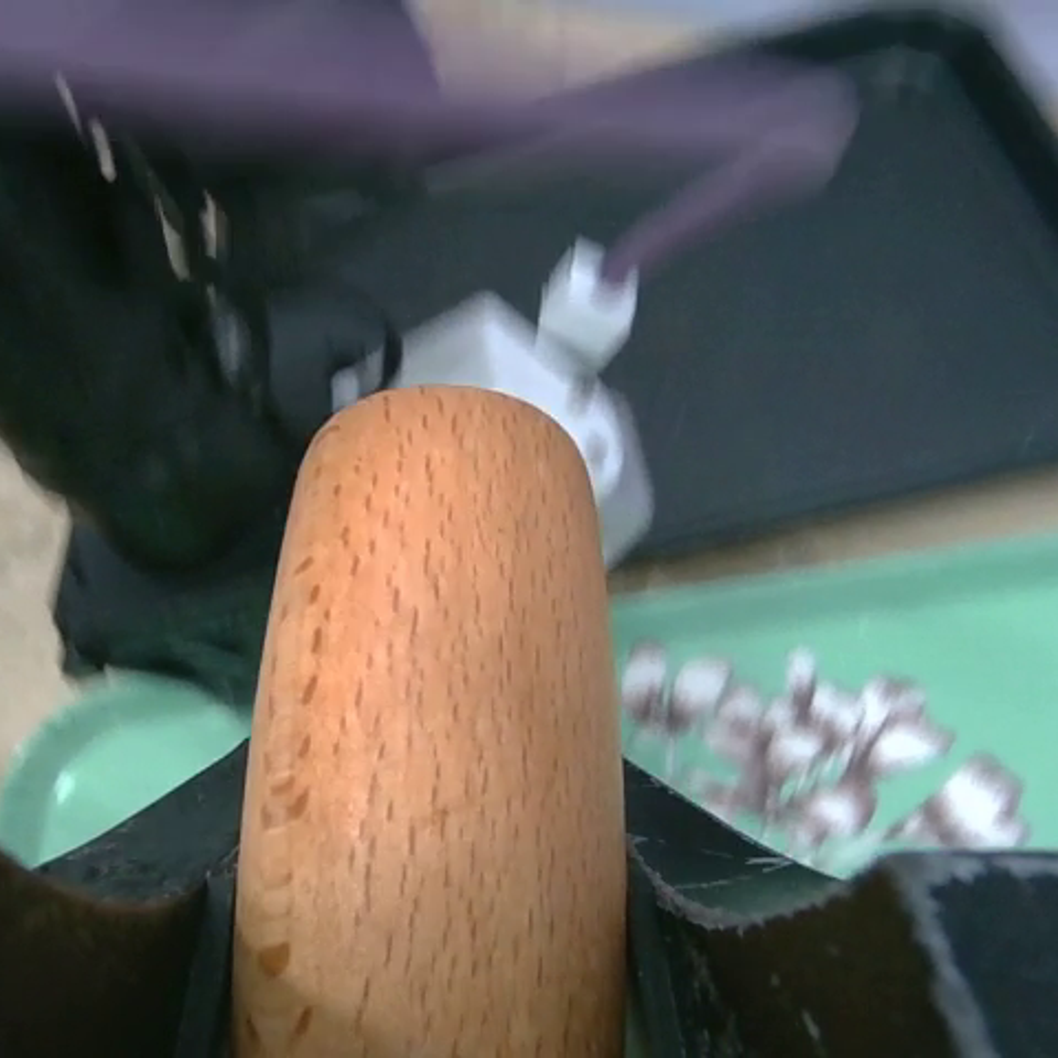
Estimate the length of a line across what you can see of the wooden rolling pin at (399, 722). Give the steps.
Actual size ≈ 3.2 cm
Edge pixels: (254, 722), (616, 722)
Apparent size = 616 − 254 = 362 px
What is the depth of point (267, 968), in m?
0.069
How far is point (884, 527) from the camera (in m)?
0.326
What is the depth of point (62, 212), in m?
0.174
